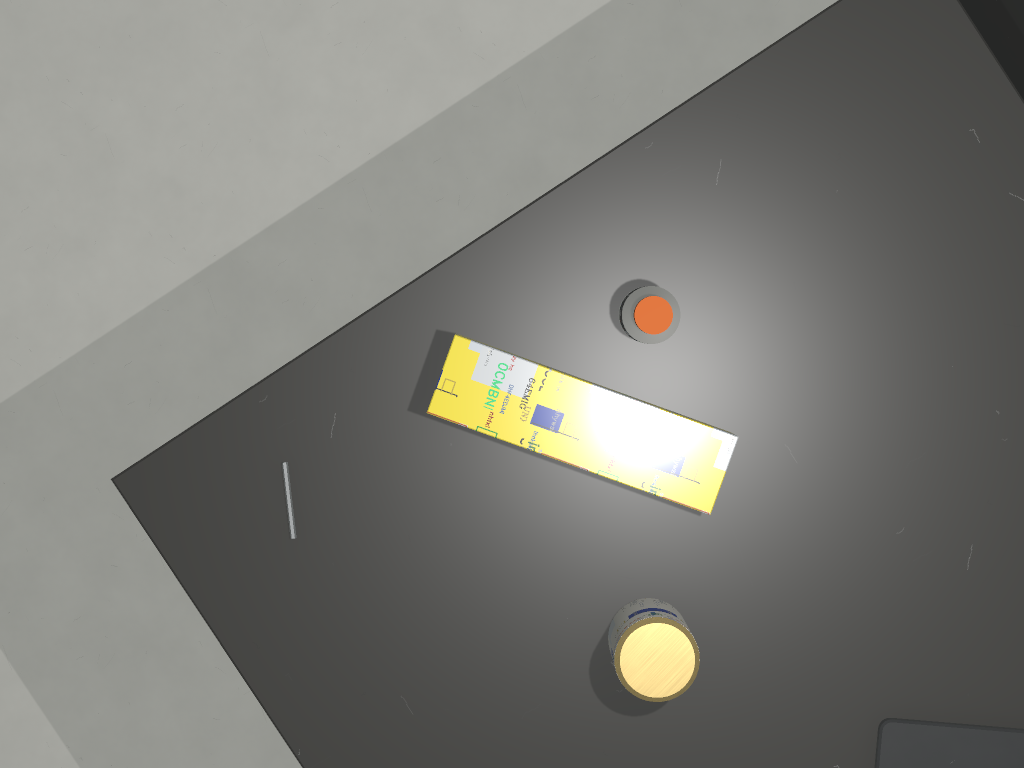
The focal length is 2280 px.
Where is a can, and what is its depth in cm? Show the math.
Position in the image: (653, 650)
Opposite edges: (614, 662), (692, 636)
Span in the image = √((692 - 614)² + (662 - 636)²) = 82 px
Actual span ≈ 6.3 cm
Distance = focal length × actual span / span in the image = 2280 × 6.3 / 82 = 175.2 cm
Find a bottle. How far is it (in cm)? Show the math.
Position in the image: (649, 314)
Opposite edges: (619, 315), (679, 315)
Span in the image = 679 - 619 = 60 px
Actual span ≈ 4.7 cm
Distance = focal length × actual span / span in the image = 2280 × 4.7 / 60 = 178.6 cm
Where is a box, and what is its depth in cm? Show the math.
Position in the image: (582, 424)
Opposite edges: (441, 372), (724, 475)
Span in the image = √((724 - 441)² + (475 - 372)²) = 301 px
Actual span ≈ 23.9 cm
Distance = focal length × actual span / span in the image = 2280 × 23.9 / 301 = 181.0 cm
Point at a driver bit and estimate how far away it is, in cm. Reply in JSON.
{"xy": [289, 500], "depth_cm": 187.0}
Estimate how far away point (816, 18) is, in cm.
186.1
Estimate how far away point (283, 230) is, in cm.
257.6
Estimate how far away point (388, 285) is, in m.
2.578
